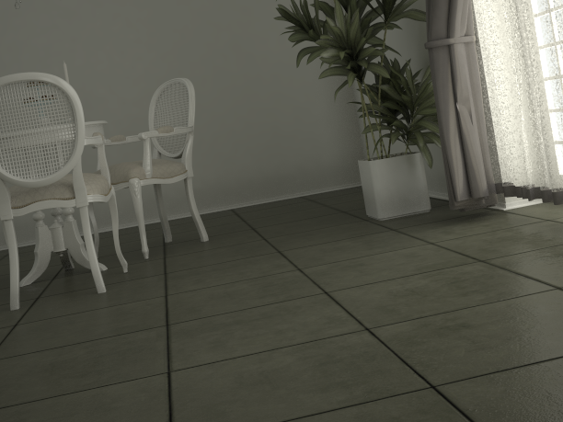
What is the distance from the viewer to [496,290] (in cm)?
264

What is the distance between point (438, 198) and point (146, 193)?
9.06 ft

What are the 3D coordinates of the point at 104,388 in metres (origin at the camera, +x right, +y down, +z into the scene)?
(-0.48, 0.48, 2.32)

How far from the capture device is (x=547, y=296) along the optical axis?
2448 millimetres

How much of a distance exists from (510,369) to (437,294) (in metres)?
0.83

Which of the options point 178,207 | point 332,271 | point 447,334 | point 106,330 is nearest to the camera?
point 447,334

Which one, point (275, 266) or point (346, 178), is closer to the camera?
point (275, 266)

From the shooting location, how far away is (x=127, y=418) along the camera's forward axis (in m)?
2.03

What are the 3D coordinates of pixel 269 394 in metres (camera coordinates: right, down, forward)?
(-0.03, 0.44, 2.01)

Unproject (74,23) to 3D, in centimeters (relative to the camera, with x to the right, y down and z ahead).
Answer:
(-175, -159, 684)

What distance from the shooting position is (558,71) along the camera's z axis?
3352mm

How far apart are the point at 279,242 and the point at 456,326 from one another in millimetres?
2337

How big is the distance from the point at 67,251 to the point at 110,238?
156 cm

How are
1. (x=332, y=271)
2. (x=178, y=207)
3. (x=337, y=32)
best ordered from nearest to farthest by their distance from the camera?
(x=332, y=271) → (x=337, y=32) → (x=178, y=207)

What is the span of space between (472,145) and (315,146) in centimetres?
322

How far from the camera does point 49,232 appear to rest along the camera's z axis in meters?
4.65

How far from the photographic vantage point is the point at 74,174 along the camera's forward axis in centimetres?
384

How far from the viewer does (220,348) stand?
8.26ft

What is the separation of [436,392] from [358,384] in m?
0.21

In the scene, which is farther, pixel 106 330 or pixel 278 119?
pixel 278 119

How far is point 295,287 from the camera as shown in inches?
128

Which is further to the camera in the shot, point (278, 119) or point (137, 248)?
point (278, 119)

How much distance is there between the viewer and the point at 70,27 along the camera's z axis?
684 cm
